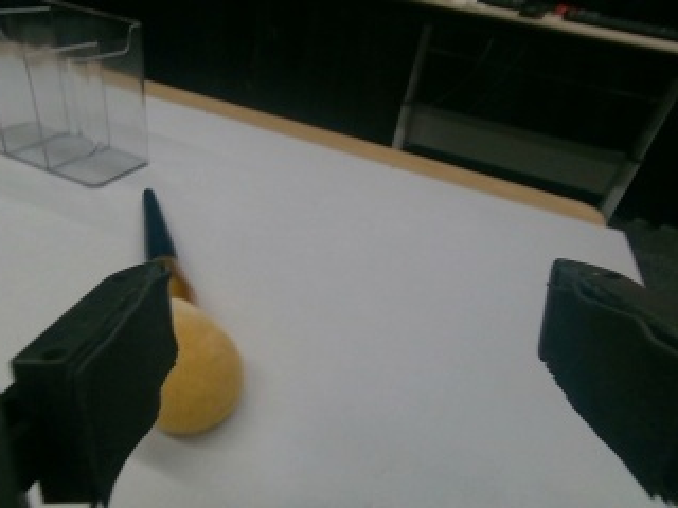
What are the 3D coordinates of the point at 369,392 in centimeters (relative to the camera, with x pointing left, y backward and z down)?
(-1.4, -20.9, 6.3)

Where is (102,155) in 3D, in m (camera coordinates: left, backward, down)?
(0.168, -0.317, -0.070)

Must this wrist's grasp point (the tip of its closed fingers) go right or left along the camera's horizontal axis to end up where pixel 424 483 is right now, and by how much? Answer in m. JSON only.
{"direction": "right", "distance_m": 0.030}

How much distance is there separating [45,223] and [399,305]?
0.712ft

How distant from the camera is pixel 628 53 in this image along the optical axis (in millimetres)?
959

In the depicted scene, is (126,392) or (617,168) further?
(617,168)

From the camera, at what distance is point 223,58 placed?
5.069ft

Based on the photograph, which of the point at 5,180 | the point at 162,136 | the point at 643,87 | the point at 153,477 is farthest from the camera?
the point at 643,87

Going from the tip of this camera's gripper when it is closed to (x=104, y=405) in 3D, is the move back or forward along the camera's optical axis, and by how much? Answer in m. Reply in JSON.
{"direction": "back", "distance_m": 0.048}

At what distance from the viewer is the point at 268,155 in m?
0.401

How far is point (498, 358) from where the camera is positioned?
24.2 centimetres

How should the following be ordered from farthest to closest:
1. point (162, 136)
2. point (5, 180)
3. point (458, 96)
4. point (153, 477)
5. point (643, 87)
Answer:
1. point (458, 96)
2. point (643, 87)
3. point (162, 136)
4. point (5, 180)
5. point (153, 477)

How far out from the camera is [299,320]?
0.238m

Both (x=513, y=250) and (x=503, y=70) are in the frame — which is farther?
(x=503, y=70)

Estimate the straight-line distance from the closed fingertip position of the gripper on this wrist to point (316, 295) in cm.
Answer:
14.7

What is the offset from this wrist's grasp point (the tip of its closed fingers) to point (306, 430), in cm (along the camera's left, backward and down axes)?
(1.6, -7.4, 6.5)

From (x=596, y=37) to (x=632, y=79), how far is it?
69.0 cm

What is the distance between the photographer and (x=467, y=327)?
0.849 feet

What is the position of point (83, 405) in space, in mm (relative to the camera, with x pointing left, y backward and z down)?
(34, -60, 20)

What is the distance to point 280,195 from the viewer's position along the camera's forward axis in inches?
13.57

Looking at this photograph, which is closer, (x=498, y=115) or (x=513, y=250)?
(x=513, y=250)

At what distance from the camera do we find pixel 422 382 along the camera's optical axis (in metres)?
0.220

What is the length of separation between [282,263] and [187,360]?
0.117 m

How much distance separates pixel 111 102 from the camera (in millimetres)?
301

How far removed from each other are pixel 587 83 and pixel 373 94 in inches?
28.41

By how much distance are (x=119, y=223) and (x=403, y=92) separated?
5.157ft

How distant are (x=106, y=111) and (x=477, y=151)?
161.1 cm
